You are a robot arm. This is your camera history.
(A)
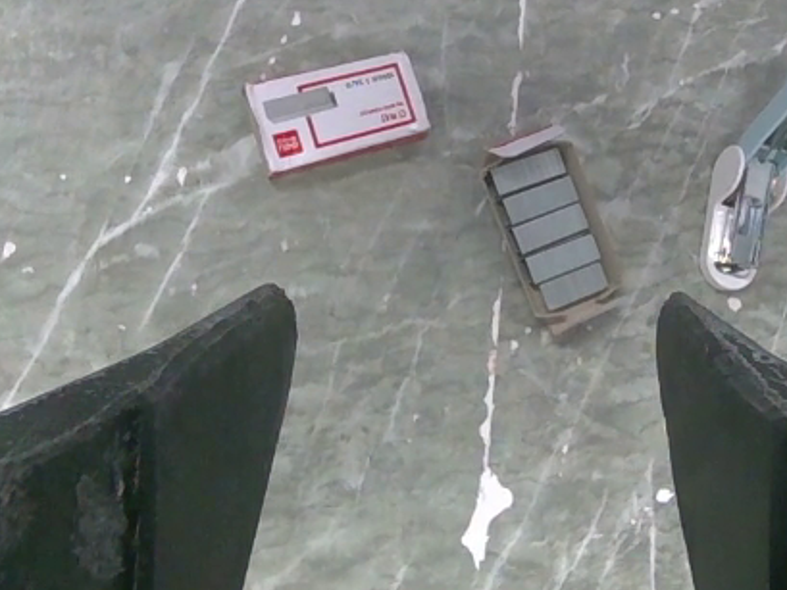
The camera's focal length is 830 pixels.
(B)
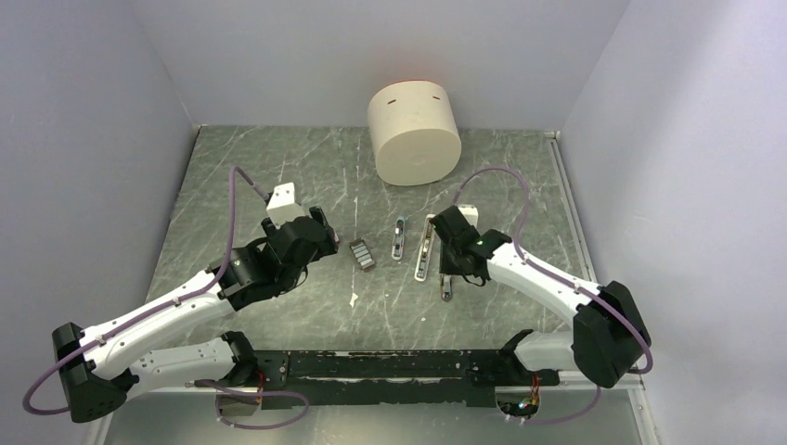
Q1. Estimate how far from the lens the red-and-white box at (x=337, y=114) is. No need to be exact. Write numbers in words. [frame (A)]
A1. thirty-four centimetres

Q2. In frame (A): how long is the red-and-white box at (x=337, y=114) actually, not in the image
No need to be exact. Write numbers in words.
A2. seven centimetres

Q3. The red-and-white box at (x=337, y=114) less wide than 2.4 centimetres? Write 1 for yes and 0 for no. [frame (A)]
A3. 0

